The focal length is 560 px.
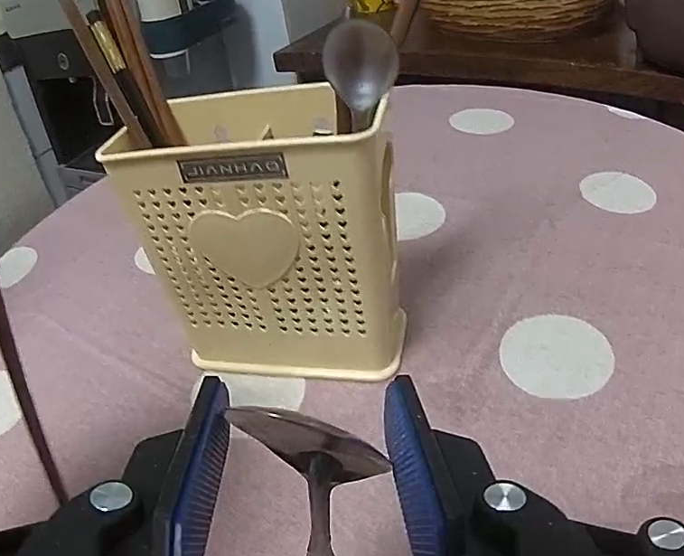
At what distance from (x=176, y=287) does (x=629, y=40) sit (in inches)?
32.08

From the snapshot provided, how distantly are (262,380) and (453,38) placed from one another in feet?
2.346

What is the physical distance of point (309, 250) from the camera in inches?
10.59

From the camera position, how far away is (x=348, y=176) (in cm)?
23.6

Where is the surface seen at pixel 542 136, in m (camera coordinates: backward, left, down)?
(-0.532, -0.207, -0.142)

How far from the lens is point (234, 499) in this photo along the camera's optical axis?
0.270 metres

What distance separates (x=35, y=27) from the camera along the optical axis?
2.774ft

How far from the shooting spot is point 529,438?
0.273 metres

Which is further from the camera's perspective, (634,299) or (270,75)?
(270,75)

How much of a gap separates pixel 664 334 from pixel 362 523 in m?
0.217

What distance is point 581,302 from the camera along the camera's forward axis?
34.4 cm

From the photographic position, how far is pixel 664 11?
0.570 m

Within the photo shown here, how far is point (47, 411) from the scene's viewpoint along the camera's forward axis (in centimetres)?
33.2

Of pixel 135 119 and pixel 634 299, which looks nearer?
pixel 135 119

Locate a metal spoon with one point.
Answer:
[314, 449]

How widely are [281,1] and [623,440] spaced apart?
936mm

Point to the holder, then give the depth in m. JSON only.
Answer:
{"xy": [268, 246], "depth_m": 0.269}

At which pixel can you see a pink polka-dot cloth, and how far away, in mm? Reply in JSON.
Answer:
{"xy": [576, 300], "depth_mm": 346}

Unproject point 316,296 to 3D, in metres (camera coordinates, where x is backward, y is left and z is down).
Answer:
(-0.291, 0.013, 0.010)

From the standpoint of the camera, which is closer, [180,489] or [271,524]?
[180,489]
